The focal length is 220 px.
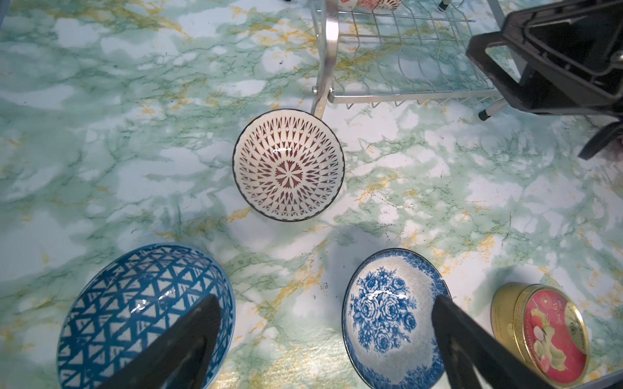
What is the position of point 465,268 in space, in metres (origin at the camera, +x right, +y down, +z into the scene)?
(0.199, 0.111, 0.302)

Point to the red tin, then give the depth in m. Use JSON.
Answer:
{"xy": [546, 336], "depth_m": 0.256}

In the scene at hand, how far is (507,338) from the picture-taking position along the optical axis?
26.9 centimetres

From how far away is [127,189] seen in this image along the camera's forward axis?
24.0 cm

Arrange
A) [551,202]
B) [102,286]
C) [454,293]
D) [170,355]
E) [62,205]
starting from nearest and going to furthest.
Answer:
[170,355]
[102,286]
[62,205]
[454,293]
[551,202]

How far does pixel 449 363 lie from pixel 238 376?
222 millimetres

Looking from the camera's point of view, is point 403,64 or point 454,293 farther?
point 403,64

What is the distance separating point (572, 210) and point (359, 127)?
15.56 inches

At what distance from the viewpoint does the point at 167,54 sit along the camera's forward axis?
0.292 m

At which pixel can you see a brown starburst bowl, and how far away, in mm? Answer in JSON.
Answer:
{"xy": [288, 164], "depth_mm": 271}

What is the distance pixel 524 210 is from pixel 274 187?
1.292 feet

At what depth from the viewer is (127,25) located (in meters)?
0.291

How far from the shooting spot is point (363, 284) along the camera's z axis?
25.2 centimetres

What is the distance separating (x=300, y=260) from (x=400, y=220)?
144 mm

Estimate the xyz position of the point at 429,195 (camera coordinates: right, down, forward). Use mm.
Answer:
(158, 17, 320)

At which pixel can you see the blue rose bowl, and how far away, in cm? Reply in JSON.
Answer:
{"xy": [388, 313], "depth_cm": 25.4}

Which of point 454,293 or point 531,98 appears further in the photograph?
point 454,293

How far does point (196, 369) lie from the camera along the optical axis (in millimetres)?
82

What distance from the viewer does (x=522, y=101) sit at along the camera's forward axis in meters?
0.196

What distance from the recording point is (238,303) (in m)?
0.234
